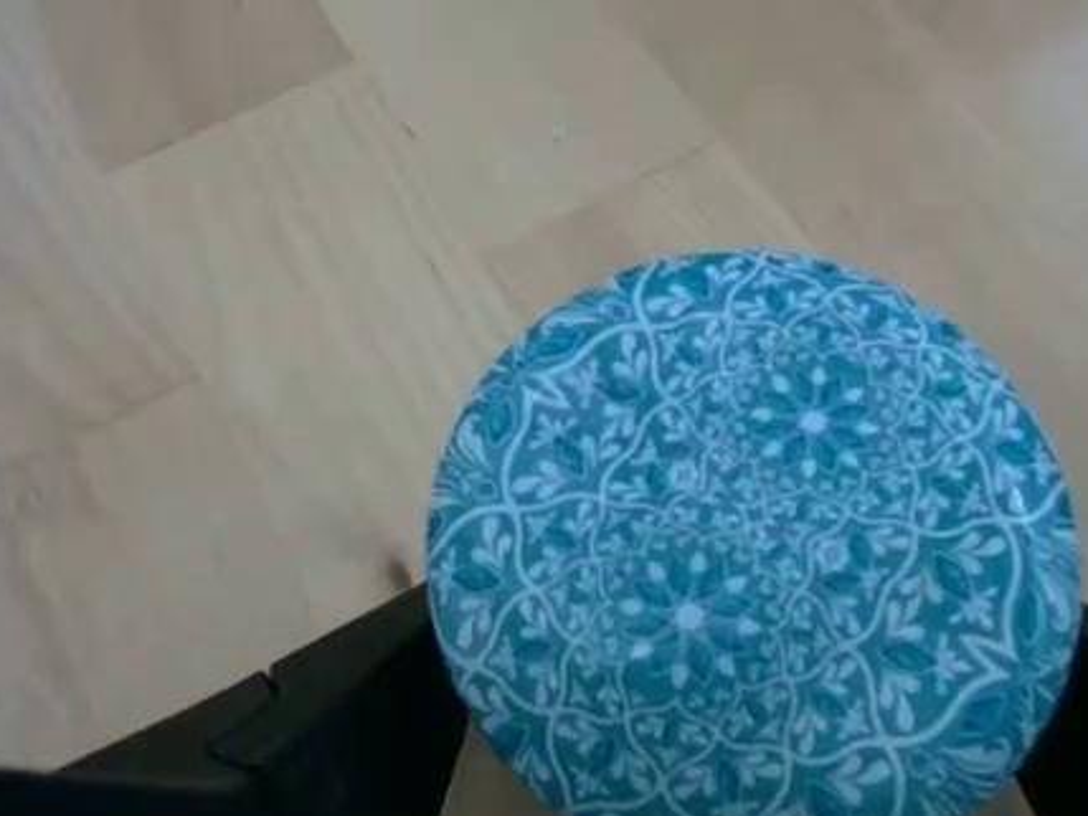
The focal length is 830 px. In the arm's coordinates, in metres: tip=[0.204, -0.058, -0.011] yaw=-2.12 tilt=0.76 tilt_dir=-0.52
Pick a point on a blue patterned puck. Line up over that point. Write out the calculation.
Blue patterned puck: at (749, 563)
Going straight down, the gripper lands at: (720, 606)
Gap right in the image ≈ 0.000 m
Gap up in the image ≈ -0.006 m, after correcting for the viewing angle (in raw pixels, the point is above the landing spot)
Image right, in the arm's axes = (cos(yaw), sin(yaw)) = (cos(-2.12), sin(-2.12)) = (-0.522, -0.853)
Image up, in the arm's axes = (-sin(yaw), cos(yaw)) = (0.853, -0.522)
Move = gap right · image right + gap up · image up = 0.000 · (-0.522, -0.853) + (-0.006) · (0.853, -0.522) = (-0.005, 0.003) m
Target = tip + move = (0.204, -0.058) + (-0.005, 0.003) = (0.199, -0.055) m
Distance to move = √((-0.005)² + 0.003²) = 0.006 m
Already lined up (within 0.02 m)? 0.006 < 0.02, so yes
